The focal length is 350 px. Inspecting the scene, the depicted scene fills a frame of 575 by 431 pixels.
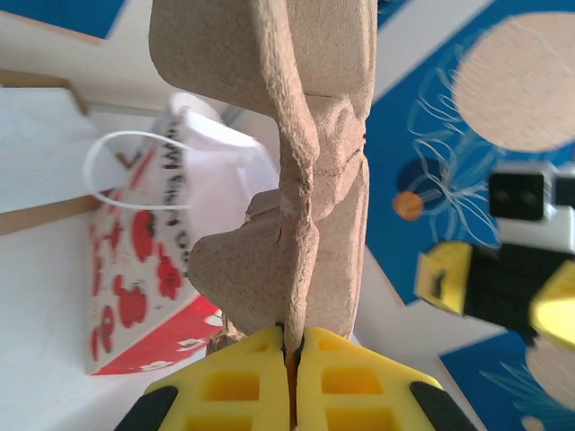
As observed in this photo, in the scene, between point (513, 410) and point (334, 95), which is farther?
point (513, 410)

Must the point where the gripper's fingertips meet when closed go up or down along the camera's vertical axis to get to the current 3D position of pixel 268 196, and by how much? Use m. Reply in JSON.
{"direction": "up", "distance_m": 0.042}

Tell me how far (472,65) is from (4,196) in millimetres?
770

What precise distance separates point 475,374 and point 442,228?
1.054 ft

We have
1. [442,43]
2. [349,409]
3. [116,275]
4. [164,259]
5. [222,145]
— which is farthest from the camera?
[442,43]

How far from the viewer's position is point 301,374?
6.7 cm

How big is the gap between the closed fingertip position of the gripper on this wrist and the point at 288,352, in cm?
1.8

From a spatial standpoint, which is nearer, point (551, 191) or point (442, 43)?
point (551, 191)

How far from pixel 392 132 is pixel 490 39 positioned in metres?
0.238

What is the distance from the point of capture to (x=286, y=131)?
0.249ft

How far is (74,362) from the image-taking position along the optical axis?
1.331ft

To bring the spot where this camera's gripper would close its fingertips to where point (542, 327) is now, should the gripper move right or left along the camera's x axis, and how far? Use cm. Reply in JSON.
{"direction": "right", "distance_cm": 14.3}

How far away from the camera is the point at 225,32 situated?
0.247 feet

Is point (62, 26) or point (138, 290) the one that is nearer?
point (138, 290)

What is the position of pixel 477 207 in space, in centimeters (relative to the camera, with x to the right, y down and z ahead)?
(37.4, -1.4, 69.3)

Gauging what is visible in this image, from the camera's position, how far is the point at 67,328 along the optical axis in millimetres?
420

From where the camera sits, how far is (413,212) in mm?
760

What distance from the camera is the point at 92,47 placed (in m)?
0.563

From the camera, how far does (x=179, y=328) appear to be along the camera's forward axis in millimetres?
338

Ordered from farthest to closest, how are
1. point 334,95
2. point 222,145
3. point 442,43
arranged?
1. point 442,43
2. point 222,145
3. point 334,95

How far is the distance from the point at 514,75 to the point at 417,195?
0.276 m

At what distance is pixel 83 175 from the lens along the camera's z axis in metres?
0.492

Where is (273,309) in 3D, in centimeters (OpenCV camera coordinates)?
(-0.4, 2.6, 9.8)

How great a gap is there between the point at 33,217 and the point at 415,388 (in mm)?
505

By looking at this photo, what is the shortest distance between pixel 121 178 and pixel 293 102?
0.520 metres

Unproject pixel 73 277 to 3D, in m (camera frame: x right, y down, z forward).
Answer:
(-0.280, 0.082, 0.456)

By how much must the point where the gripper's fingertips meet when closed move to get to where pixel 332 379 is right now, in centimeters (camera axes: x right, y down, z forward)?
(0.7, -0.2, -2.3)
